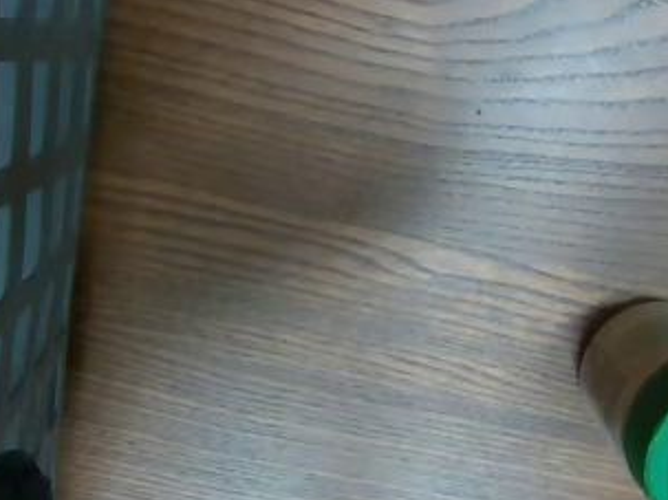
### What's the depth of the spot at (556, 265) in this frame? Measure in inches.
12.3

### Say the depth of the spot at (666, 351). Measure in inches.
10.4

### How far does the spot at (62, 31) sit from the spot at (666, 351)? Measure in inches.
9.6

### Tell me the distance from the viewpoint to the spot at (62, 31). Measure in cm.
24.6

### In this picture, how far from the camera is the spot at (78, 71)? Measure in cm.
27.3

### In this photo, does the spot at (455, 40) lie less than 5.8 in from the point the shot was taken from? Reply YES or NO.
NO

